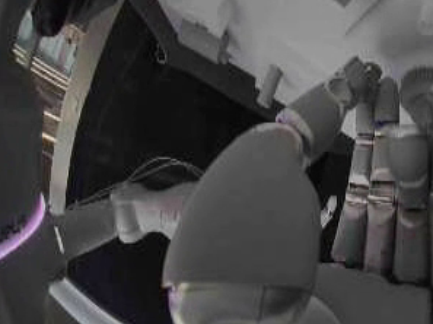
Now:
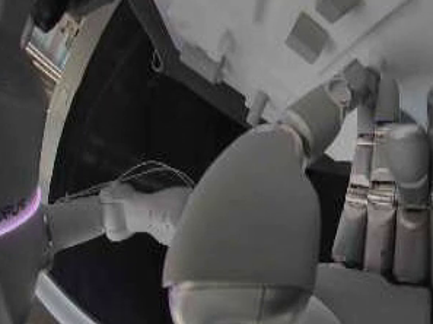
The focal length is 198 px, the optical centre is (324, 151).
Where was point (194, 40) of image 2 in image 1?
[191, 13]
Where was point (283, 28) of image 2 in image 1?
out of view
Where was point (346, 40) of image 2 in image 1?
out of view
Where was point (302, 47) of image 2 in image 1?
out of view
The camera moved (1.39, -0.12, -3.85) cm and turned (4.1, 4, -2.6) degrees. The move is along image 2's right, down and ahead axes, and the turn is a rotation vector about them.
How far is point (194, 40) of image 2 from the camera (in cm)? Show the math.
In image 1: (191, 13)
Lens distortion: too large to triangulate
Estimated depth: about 20.1 cm
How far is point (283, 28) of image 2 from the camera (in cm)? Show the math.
In image 1: out of view, so can't triangulate
Estimated depth: about 13.4 cm
